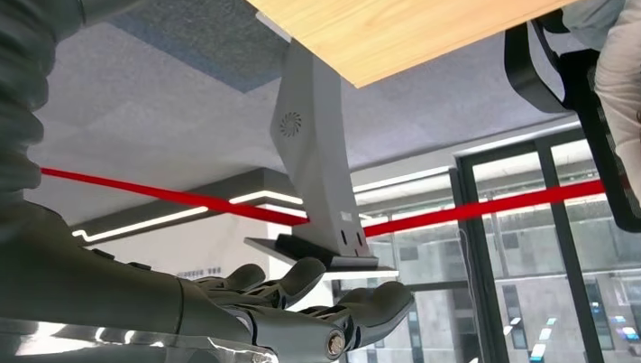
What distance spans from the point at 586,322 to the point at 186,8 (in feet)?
12.05

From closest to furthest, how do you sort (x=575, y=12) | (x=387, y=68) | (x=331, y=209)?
(x=387, y=68), (x=575, y=12), (x=331, y=209)

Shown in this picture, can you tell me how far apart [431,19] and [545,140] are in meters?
3.71

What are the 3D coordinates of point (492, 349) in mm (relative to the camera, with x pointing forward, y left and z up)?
(3391, -1491, -1464)

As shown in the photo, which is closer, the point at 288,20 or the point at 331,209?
the point at 288,20

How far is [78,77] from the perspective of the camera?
1.90 metres

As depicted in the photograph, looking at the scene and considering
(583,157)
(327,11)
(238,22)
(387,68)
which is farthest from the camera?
(583,157)

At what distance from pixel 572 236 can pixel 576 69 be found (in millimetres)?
2868

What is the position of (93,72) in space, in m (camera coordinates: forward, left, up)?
(1.880, 1.134, 0.542)

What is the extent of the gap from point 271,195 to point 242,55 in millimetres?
1807

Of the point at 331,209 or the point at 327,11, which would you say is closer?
the point at 327,11

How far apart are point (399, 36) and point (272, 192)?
120.06 inches

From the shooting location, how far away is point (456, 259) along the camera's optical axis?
3.90m

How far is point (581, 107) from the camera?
1077mm

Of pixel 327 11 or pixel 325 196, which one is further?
pixel 325 196

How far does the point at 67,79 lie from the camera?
75.20 inches

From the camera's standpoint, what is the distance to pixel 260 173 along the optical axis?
354.7 cm

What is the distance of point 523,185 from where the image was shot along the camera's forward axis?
386.4 cm

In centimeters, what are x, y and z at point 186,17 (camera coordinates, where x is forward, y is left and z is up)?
(158.1, 55.5, 67.3)

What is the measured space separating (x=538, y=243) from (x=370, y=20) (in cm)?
369.3

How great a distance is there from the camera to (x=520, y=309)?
3475mm

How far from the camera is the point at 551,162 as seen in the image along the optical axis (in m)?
3.70

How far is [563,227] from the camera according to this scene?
3.48 meters
